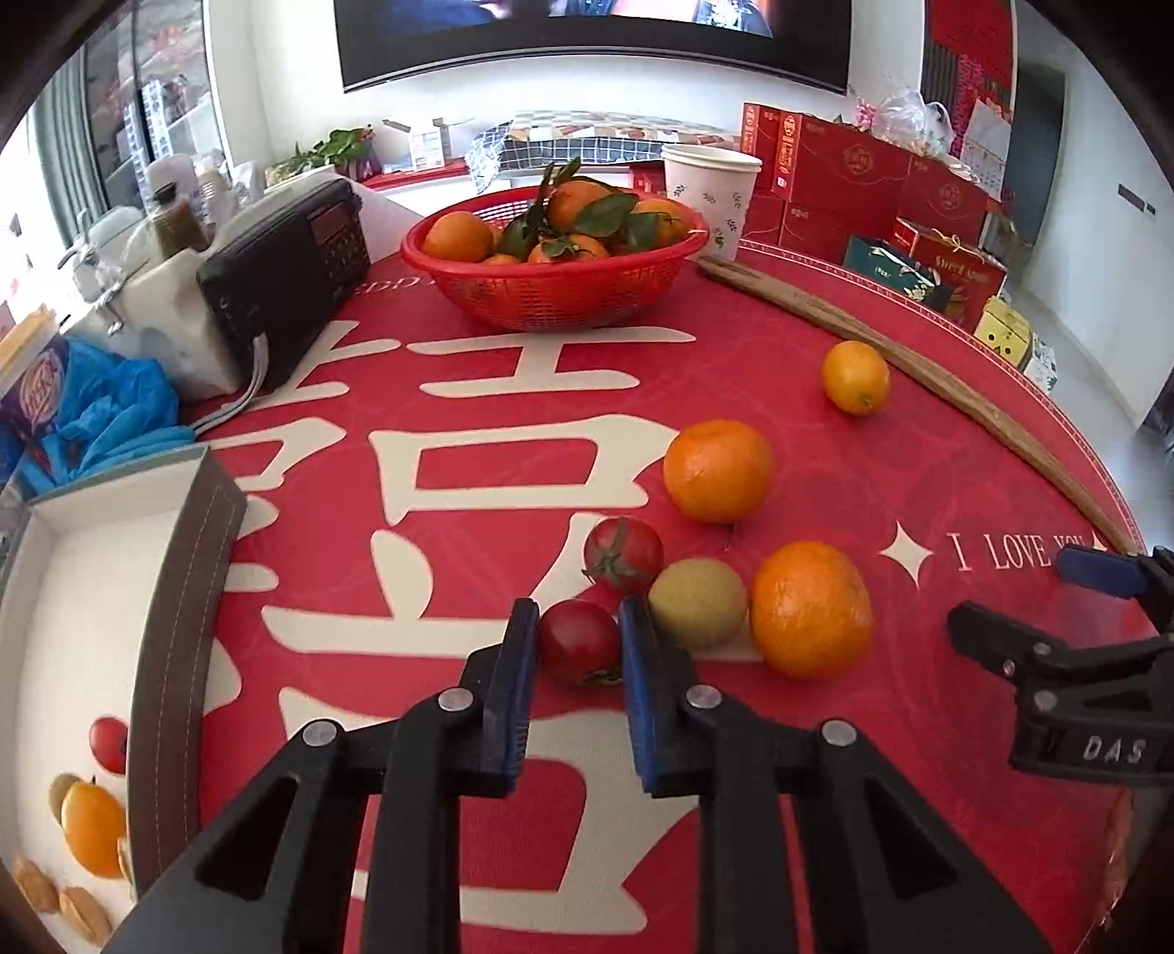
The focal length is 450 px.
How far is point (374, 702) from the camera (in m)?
0.11
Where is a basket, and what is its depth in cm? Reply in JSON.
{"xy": [569, 296], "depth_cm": 18.7}
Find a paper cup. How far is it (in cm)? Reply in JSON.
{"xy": [711, 180], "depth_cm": 22.8}
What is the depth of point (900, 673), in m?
0.11
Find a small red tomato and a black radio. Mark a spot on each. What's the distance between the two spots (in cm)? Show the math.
Small red tomato: at (621, 551), depth ≈ 12.0 cm
Black radio: at (283, 276), depth ≈ 18.7 cm
Offset in the image plane ≈ 22.1 cm
Depth offset = 18.7 − 12.0 = 6.7 cm
Distance = √(offset in the image plane² + depth offset²) = √(22.1² + 6.7²) = 23.1 cm
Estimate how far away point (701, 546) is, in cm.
14.3
